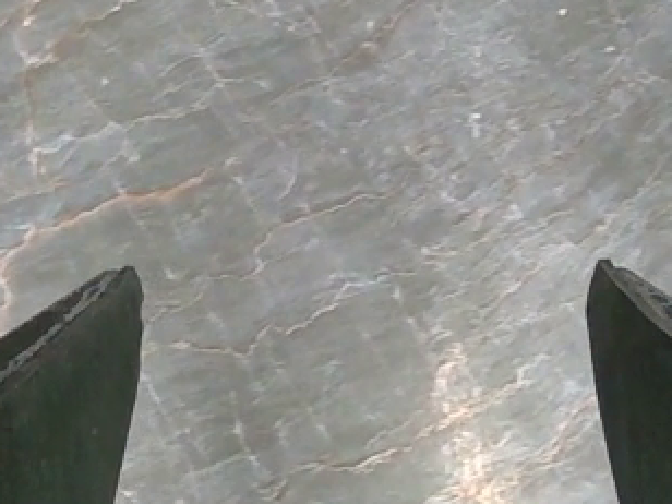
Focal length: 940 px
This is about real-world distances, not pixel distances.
Query: Calculate the distance from the point at (668, 197) to the point at (51, 356).
Result: 33.4cm
Query: Give me the depth of the point at (57, 134).
Result: 35.3cm
Query: How far does the point at (454, 241) sit from the point at (247, 92)?
Result: 10.0cm
Query: Estimate how far from the lens the point at (51, 356) is.
Result: 10.8cm
